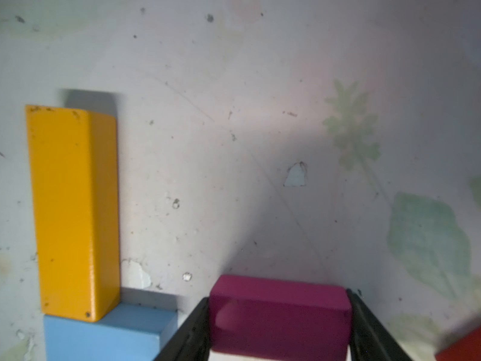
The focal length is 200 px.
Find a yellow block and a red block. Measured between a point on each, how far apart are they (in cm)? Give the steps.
Yellow block: pixel (70, 136), depth ≈ 8.3 cm
Red block: pixel (275, 320), depth ≈ 8.4 cm
Offset across the image ≈ 11.0 cm
Depth offset = 8.4 - 8.3 = 0.1 cm
Straight-line distance = √(offset across the image² + depth offset²) = √(11.0² + 0.1²) = 11.0 cm
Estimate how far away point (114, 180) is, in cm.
9.6
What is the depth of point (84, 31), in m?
0.093
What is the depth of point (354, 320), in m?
0.080
